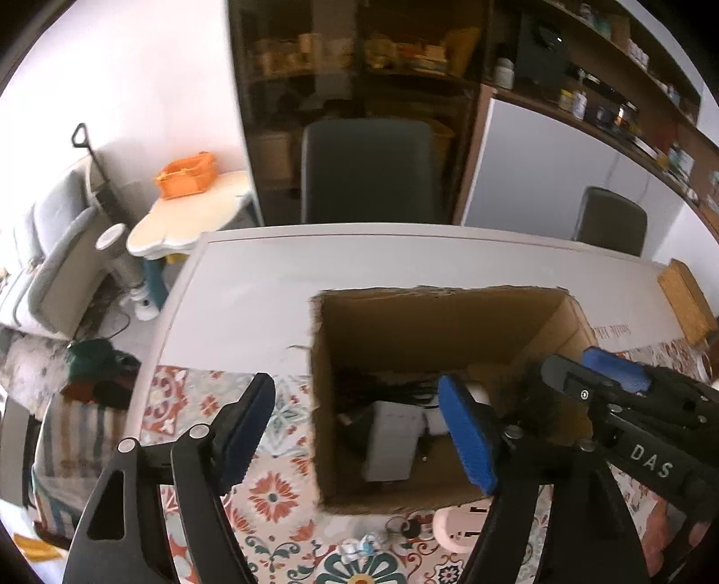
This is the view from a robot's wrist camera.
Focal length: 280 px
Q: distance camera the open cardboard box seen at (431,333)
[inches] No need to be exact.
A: 10 in
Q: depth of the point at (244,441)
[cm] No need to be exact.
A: 7 cm
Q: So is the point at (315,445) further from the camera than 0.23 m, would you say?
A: no
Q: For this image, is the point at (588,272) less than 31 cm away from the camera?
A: no
